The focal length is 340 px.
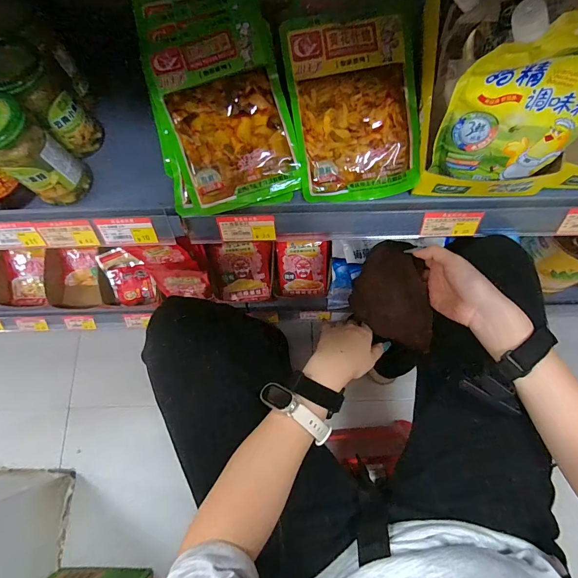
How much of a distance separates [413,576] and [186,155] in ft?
1.532

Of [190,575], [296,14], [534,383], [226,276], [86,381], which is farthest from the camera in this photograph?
[86,381]

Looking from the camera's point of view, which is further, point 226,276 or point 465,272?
point 226,276

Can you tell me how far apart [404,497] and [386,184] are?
36.1 cm

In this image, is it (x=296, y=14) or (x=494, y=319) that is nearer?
(x=494, y=319)

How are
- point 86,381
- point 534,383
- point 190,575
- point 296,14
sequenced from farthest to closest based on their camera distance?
point 86,381, point 296,14, point 534,383, point 190,575

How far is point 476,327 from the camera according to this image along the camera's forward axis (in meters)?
0.345

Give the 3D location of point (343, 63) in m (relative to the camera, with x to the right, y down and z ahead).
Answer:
(0.061, -0.247, 0.363)

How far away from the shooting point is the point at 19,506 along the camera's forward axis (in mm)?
707

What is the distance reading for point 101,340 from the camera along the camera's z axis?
35.38 inches

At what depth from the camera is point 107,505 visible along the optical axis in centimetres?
80.0

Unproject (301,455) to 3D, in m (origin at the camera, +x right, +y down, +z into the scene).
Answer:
(0.014, 0.169, 0.346)

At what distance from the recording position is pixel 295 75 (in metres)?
0.371

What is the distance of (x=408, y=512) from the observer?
0.370 meters

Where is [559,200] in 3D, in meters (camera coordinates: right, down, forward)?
(0.311, -0.101, 0.366)

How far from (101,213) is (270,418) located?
345 millimetres

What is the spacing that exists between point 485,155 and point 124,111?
0.470 metres

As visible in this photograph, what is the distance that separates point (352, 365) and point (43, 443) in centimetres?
125.7

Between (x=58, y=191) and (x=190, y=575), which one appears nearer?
(x=190, y=575)

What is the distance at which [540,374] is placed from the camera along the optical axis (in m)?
0.312

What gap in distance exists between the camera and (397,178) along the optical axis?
38.1 centimetres

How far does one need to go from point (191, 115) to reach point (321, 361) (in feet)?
1.000

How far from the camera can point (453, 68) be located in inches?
12.26
